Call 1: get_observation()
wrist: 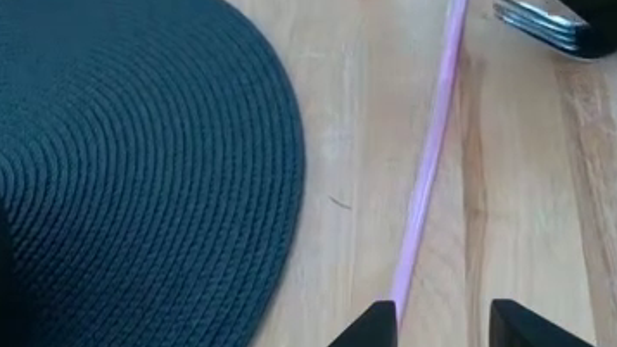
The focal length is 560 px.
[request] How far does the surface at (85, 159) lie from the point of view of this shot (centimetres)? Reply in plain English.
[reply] The depth of the surface at (85, 159) is 30.4 cm.
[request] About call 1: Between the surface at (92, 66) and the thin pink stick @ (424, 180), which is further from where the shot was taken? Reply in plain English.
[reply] Of the thin pink stick @ (424, 180) and the surface at (92, 66), the more distant from the viewpoint is the surface at (92, 66).
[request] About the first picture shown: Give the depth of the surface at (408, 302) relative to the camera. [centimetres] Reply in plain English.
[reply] The estimated depth of the surface at (408, 302) from the camera is 21.9 cm.
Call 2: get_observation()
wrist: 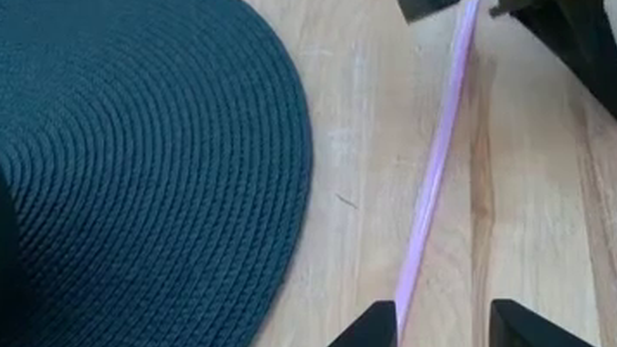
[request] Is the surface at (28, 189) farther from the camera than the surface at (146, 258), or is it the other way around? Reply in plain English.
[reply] Measured from the camera, the farther of the surface at (28, 189) and the surface at (146, 258) is the surface at (28, 189).
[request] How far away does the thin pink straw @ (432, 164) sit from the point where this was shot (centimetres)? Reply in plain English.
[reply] The thin pink straw @ (432, 164) lies at roughly 25.5 cm from the camera.
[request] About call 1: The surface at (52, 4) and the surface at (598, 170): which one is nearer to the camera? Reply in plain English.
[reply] Of the surface at (52, 4) and the surface at (598, 170), the shallower in depth is the surface at (598, 170).
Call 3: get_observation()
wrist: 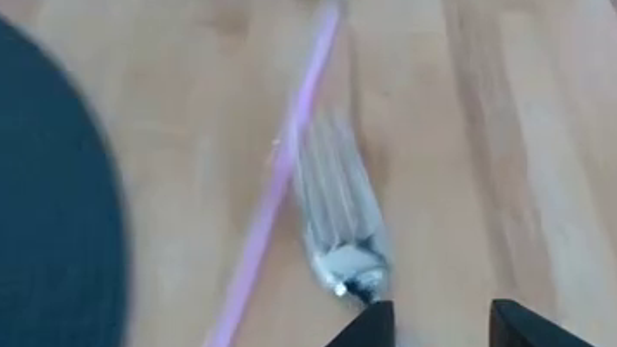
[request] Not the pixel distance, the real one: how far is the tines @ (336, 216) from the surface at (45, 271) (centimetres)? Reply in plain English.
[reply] Measured in 3D, the distance from the tines @ (336, 216) to the surface at (45, 271) is 9.6 cm.
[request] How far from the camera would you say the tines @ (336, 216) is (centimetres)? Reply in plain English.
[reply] The tines @ (336, 216) have a depth from the camera of 20.4 cm.
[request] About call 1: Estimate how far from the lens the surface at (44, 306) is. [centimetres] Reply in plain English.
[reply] Looking through the camera, the surface at (44, 306) is about 25.6 cm away.
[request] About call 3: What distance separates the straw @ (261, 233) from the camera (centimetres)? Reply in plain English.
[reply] The camera is separated from the straw @ (261, 233) by 20.0 cm.
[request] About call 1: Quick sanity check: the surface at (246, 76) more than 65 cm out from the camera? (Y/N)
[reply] N.
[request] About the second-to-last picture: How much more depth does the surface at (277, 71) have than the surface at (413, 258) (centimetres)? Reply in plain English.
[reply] The depth offset of the surface at (277, 71) relative to the surface at (413, 258) is 8.0 cm.
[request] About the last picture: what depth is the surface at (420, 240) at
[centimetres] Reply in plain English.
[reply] The surface at (420, 240) is at a depth of 19.7 cm.
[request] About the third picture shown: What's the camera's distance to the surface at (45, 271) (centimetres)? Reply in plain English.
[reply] The surface at (45, 271) sits 18.9 cm from the camera.
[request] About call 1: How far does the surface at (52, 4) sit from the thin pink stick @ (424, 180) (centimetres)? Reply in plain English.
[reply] Taking depth into account, the thin pink stick @ (424, 180) and the surface at (52, 4) are 27.9 cm apart.
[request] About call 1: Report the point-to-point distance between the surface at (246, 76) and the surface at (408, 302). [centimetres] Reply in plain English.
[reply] The segment joining the surface at (246, 76) and the surface at (408, 302) has a length of 15.8 cm.
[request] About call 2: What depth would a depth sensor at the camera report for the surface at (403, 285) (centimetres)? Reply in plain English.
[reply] The camera is separated from the surface at (403, 285) by 22.3 cm.
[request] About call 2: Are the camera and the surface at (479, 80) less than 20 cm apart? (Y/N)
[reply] N.
